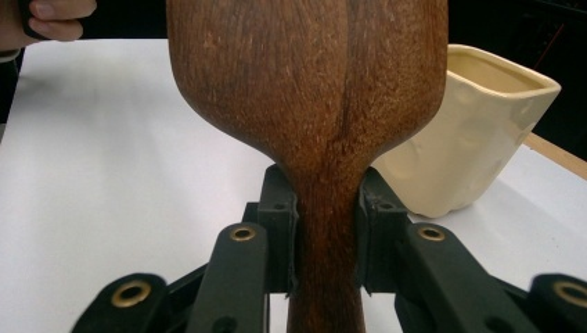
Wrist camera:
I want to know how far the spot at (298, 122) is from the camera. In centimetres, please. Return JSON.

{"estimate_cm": 8.1}

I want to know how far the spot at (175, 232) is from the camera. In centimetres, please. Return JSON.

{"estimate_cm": 19.9}

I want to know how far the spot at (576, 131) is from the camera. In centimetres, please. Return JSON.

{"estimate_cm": 127.5}

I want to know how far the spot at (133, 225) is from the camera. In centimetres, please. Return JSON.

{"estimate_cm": 19.9}

